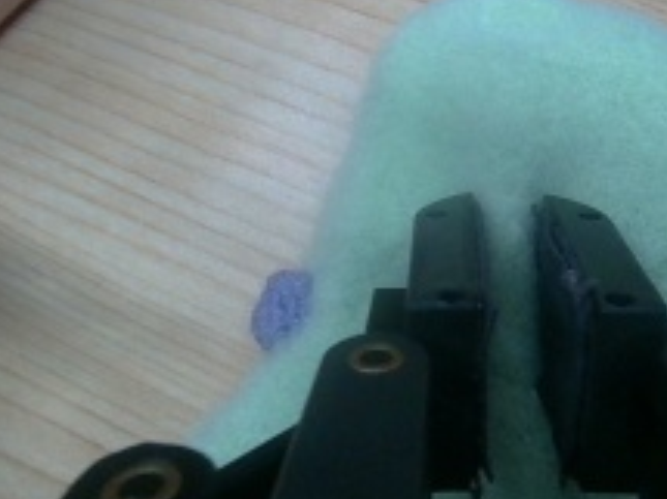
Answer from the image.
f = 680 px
Input: which of point (590,370) and point (212,48) does the camera see from farther away
[A] point (590,370) [B] point (212,48)
Output: B
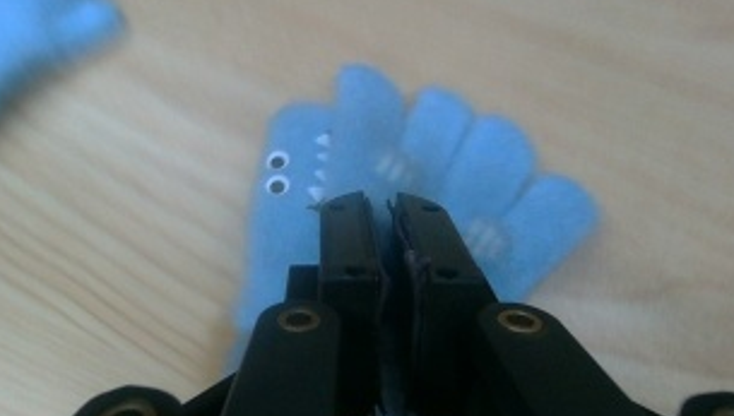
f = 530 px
Input: which of point (554,68) and point (487,328) does the camera see from farther away
[A] point (487,328) [B] point (554,68)
Output: B
